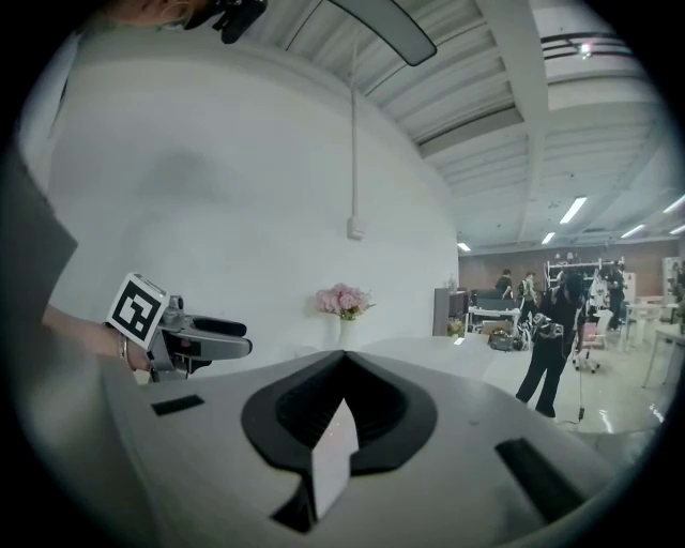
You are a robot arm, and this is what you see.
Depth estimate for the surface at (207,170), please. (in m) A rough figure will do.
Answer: Looks like 0.39 meters.
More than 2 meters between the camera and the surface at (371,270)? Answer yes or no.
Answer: no
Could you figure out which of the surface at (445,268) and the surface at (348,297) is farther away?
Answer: My answer is the surface at (445,268).
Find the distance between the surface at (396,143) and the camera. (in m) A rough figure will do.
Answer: About 1.17 meters.
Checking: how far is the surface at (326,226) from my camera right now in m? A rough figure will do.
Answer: That's 0.69 meters.
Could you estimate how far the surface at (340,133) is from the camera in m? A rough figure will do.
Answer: Looks like 0.77 meters.
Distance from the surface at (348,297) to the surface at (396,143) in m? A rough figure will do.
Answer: approx 1.45 meters
